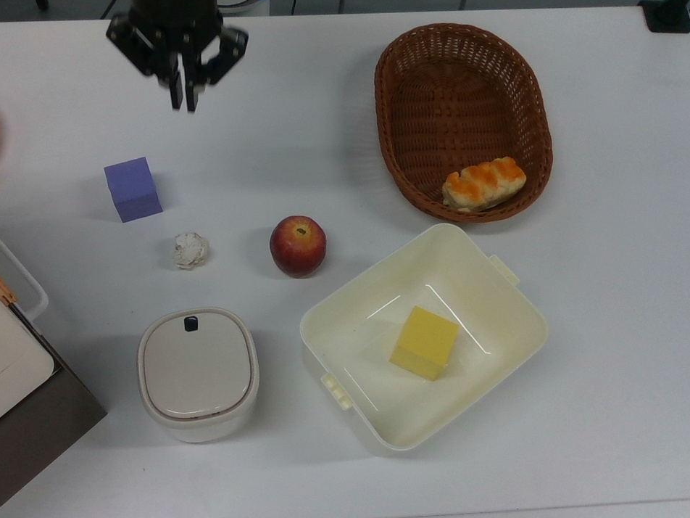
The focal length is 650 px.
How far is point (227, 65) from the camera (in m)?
0.598
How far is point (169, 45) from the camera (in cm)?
58.9
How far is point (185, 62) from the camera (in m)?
0.596
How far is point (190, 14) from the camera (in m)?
0.533
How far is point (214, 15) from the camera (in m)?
0.558
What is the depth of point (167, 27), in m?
0.572
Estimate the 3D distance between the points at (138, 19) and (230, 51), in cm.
8.5
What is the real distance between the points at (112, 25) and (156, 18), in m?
0.072
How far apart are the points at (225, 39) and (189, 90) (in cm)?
7.3
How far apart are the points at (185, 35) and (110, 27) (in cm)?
7.3
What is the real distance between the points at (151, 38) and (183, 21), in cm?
5.1
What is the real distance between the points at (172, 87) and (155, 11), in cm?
11.1
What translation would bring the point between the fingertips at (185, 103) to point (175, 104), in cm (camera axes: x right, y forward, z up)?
-0.8, -1.0, -0.3
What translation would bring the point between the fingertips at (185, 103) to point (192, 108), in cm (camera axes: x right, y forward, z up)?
0.9, -1.1, -0.8
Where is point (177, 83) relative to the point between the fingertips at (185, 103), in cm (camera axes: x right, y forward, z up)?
-0.5, -2.2, 1.5
